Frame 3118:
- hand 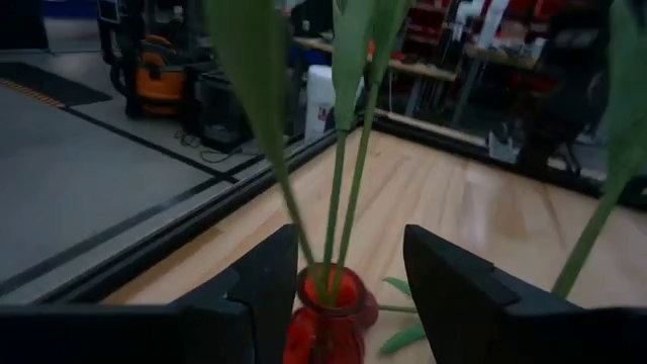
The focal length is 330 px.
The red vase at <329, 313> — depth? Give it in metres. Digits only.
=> 0.17
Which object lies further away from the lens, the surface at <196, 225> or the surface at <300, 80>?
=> surface at <300, 80>
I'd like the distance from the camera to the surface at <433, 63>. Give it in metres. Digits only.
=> 2.79
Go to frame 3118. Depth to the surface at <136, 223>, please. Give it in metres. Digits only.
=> 1.61
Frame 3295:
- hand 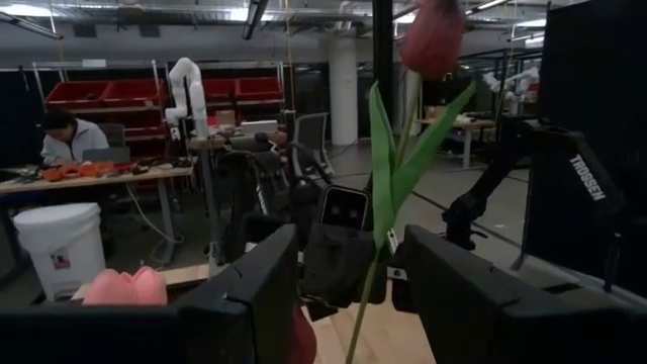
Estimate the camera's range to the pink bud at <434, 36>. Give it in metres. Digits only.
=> 0.19
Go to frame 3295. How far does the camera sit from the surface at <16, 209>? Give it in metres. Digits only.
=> 2.47
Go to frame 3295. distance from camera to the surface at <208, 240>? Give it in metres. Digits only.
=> 3.02
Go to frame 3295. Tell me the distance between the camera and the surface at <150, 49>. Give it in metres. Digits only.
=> 4.61
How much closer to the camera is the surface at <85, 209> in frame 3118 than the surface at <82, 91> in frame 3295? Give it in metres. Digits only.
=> 1.71
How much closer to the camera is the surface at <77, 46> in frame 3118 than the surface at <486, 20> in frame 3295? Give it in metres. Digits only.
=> 1.15
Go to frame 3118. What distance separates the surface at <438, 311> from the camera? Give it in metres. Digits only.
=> 0.08
